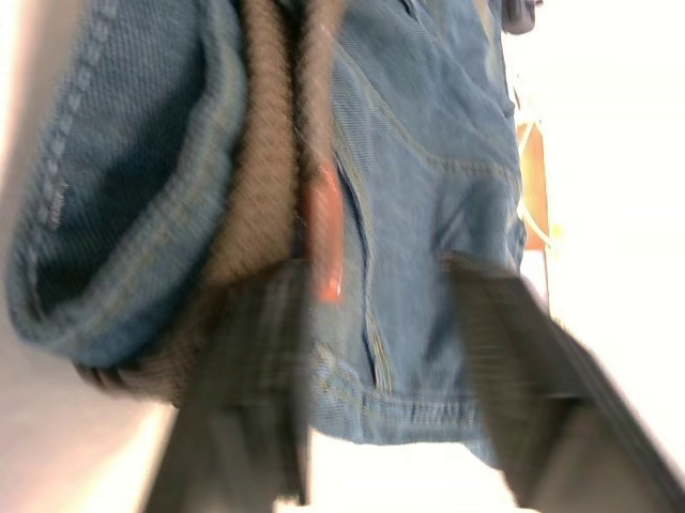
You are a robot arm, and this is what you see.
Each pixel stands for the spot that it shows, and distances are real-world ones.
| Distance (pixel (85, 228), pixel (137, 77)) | 3.4cm. |
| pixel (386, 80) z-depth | 18.5cm. |
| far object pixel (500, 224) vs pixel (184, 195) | Pixel (500, 224). |
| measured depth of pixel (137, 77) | 8.8cm. |
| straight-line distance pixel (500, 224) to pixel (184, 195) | 20.2cm. |
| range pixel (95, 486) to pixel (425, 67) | 21.2cm. |
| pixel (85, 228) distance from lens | 8.2cm. |
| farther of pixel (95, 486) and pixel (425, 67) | Pixel (425, 67). |
